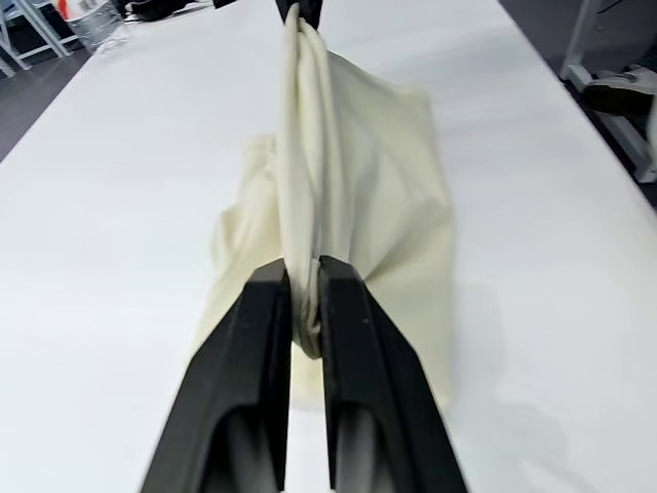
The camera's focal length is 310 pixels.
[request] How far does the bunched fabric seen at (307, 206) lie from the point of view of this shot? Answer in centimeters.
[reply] about 9.3 cm
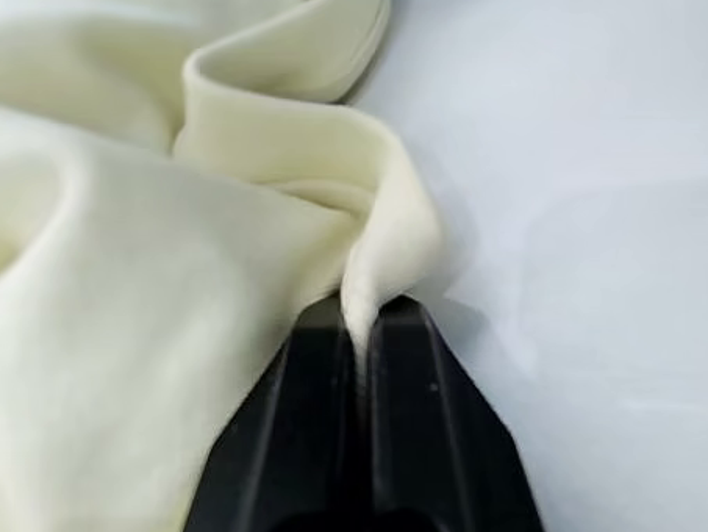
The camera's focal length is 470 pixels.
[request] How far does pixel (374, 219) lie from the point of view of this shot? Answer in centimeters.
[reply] about 8.2 cm
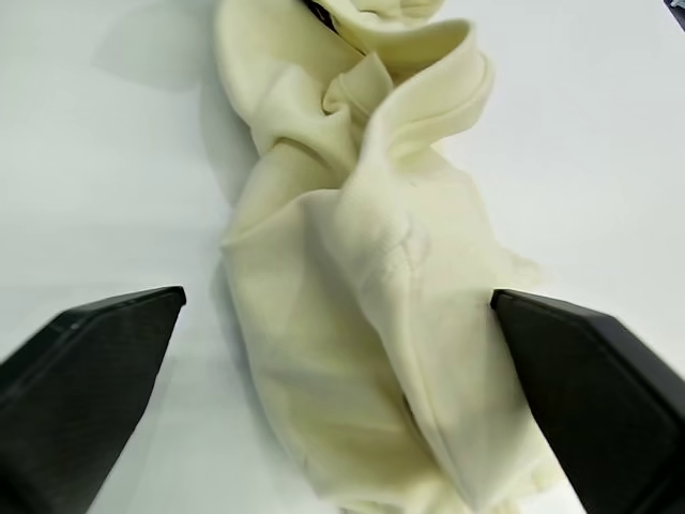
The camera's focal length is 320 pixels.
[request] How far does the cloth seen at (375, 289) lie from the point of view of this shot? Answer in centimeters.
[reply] about 7.8 cm
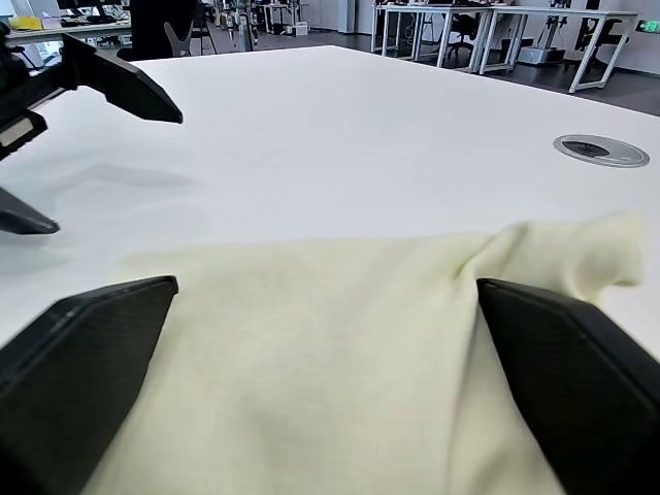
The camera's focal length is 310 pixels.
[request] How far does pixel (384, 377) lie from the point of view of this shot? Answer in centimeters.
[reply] about 8.3 cm
